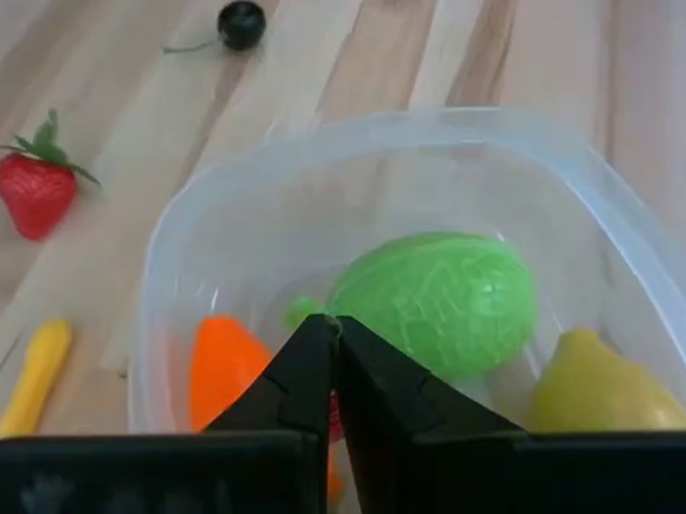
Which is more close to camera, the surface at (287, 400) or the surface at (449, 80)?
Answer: the surface at (287, 400)
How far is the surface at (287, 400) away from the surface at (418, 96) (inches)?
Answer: 8.3 inches
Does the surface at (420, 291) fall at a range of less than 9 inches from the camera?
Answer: yes
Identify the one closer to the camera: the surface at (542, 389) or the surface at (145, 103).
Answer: the surface at (542, 389)
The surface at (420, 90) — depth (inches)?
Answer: 9.6 inches
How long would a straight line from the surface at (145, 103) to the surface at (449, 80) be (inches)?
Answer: 6.2 inches
